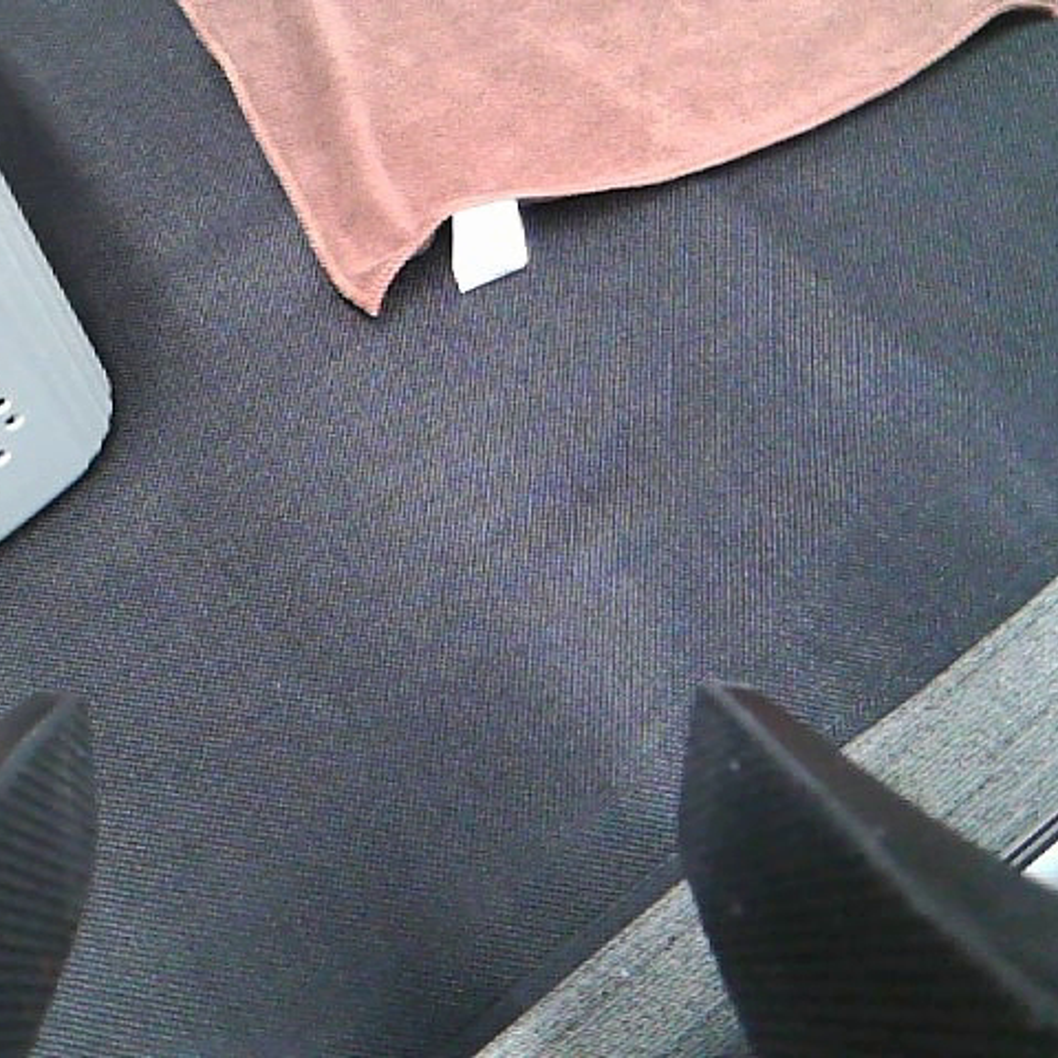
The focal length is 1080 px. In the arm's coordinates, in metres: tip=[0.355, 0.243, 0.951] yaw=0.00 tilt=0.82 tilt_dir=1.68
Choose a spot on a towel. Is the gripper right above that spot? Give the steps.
Towel: at (565, 100)
Where the gripper would land: (448, 918)
Offset right in the image ≈ 0.053 m
Offset up in the image ≈ 0.317 m
Image right, in the arm's axes = (cos(yaw), sin(yaw)) = (cos(0.00), sin(0.00)) = (1.000, 0.000)
Image up, in the arm's axes = (-sin(yaw), cos(yaw)) = (0.000, 1.000)
Move = offset right × image right + offset up × image up = 0.053 × (1.000, 0.000) + 0.317 × (0.000, 1.000) = (0.053, 0.317) m
New position = tip + move = (0.355, 0.243) + (0.053, 0.317) = (0.408, 0.560) m
Length of the move = √(0.053² + 0.317²) = 0.321 m
Lined up (within 0.02 m)? 0.321 ≥ 0.02, so no
